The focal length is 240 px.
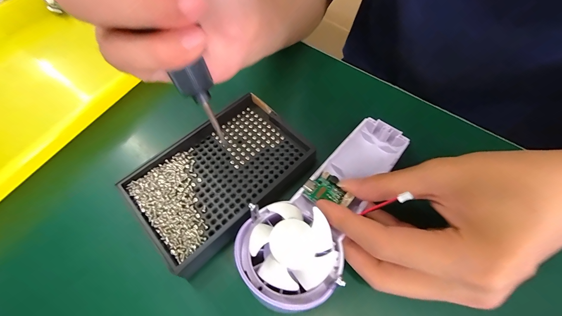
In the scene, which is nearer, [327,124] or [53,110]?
[327,124]

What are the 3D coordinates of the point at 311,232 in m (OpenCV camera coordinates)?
(0.018, 0.043, 0.140)

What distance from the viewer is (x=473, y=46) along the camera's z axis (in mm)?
234

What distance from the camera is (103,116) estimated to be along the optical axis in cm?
25.1

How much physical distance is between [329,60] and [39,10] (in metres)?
0.396

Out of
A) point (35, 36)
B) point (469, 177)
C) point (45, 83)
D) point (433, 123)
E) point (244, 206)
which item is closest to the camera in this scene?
point (469, 177)

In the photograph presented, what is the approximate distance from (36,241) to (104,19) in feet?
1.705

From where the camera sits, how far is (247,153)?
0.208m

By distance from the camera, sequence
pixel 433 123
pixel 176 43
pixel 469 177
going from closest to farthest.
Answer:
pixel 176 43 → pixel 469 177 → pixel 433 123

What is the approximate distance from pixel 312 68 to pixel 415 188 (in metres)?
0.218

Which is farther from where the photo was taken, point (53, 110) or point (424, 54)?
point (53, 110)

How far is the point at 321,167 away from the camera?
0.608 feet

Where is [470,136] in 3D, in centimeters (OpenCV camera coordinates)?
(18.1, -2.1, 23.1)

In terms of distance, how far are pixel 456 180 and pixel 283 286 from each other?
11.0 centimetres

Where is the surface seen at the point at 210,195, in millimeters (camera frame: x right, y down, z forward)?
(-56, 30, 190)

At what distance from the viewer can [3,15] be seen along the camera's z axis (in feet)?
0.982

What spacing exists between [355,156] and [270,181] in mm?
79

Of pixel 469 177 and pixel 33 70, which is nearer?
pixel 469 177

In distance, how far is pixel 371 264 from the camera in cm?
14.9

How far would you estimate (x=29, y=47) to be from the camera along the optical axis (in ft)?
1.044

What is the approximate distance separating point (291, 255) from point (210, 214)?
0.256ft

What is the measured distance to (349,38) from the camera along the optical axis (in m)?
0.355

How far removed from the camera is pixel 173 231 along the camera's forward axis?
174 mm
